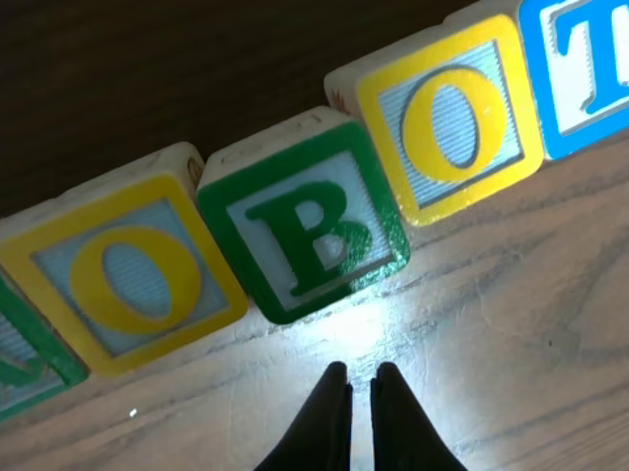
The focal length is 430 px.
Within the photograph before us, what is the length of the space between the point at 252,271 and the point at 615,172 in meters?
0.109

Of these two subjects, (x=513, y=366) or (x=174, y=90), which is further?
(x=513, y=366)

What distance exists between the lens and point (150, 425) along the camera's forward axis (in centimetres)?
11.9

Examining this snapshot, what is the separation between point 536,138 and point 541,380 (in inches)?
3.98

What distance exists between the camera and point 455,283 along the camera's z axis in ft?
0.391

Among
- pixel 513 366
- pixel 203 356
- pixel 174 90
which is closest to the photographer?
pixel 174 90

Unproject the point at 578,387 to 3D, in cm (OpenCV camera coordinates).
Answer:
(9.5, 5.5, 14.4)

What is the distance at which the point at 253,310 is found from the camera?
11.2 cm

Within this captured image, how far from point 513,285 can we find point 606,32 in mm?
75

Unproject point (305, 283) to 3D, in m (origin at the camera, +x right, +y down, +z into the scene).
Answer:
(-0.001, 0.009, 0.078)

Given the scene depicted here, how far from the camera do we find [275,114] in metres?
0.096

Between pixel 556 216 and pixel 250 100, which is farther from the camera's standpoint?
pixel 556 216

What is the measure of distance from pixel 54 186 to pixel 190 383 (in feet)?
0.193

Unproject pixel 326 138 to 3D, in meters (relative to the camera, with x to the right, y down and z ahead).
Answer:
(0.002, -0.016, 0.069)

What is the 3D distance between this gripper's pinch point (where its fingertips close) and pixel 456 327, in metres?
0.046

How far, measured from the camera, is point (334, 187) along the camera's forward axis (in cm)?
7.2

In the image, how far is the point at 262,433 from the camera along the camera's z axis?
0.127m

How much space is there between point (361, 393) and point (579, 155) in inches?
3.69

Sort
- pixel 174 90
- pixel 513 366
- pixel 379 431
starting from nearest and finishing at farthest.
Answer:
pixel 379 431 → pixel 174 90 → pixel 513 366

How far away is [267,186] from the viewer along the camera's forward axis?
0.070 m

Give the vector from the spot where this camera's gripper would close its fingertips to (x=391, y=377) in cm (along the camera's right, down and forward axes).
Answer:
(0.7, -0.5, -1.1)

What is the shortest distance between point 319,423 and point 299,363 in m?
0.052

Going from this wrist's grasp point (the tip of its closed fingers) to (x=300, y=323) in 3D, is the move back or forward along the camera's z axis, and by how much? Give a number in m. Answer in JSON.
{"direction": "forward", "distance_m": 0.021}

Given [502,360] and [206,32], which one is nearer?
[206,32]

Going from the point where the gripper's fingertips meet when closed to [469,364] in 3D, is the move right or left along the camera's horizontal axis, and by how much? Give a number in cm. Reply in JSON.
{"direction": "right", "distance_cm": 4.1}

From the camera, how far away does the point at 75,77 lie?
0.088 meters

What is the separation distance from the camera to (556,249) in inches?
4.77
